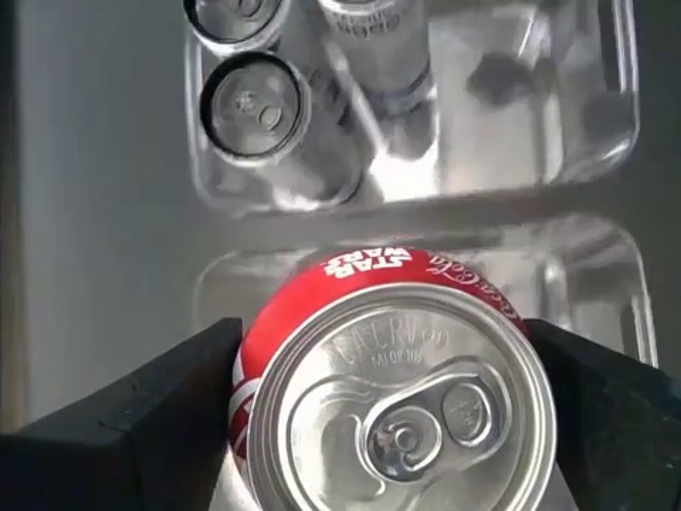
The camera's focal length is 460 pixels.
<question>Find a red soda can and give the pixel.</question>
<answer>(405, 412)</answer>
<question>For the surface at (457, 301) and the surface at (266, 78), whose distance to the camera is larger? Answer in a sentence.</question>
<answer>That would be the surface at (266, 78).</answer>
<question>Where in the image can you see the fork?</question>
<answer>This image doesn't seem to have a fork in it.</answer>
